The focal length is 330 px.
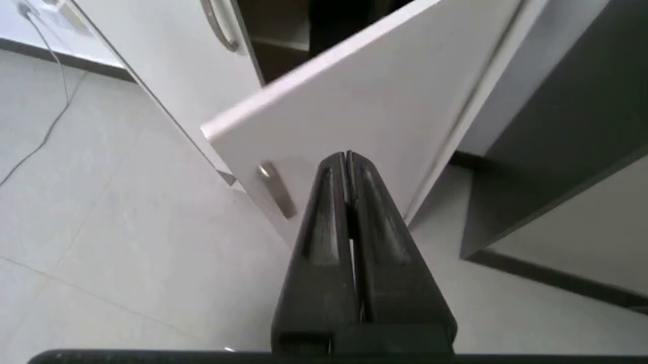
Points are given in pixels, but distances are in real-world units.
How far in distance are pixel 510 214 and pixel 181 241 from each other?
38.17 inches

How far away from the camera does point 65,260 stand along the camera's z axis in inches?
44.27

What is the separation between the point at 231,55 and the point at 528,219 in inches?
23.36

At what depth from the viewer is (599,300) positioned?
94.2 centimetres

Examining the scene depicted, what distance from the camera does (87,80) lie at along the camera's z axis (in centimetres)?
140.8

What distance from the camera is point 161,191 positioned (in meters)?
1.19

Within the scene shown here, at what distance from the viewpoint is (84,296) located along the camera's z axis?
107.2 centimetres

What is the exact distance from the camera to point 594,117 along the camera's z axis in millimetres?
493

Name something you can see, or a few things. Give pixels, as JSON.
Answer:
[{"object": "open door", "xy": [375, 111]}]

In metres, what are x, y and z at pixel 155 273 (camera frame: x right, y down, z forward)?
(-0.544, 0.307, 1.080)

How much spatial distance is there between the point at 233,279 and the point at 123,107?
846 millimetres

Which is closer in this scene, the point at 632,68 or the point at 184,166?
the point at 632,68

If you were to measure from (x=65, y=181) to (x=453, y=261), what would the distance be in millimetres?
1396

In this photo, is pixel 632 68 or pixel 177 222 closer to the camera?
pixel 632 68

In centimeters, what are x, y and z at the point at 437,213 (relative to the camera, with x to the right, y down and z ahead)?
(37.1, 11.2, 107.9)

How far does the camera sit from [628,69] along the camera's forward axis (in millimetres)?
451

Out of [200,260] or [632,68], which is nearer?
[632,68]

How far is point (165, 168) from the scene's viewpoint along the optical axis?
1.22m
